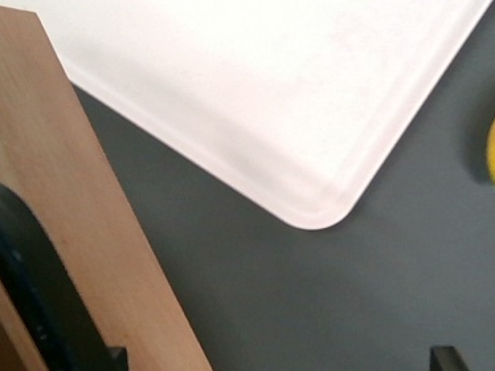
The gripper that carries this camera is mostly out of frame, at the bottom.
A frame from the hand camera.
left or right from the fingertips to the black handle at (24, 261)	Left
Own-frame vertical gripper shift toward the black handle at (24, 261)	Up
